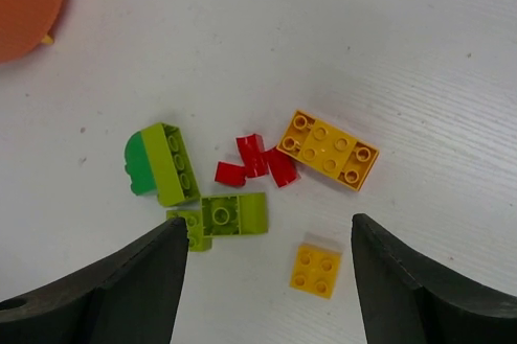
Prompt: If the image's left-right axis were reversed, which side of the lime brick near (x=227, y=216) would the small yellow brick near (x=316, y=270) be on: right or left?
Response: left

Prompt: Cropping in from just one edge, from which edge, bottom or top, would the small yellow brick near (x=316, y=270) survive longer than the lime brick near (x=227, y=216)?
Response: top

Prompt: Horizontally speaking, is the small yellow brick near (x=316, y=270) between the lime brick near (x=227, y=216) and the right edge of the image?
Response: yes

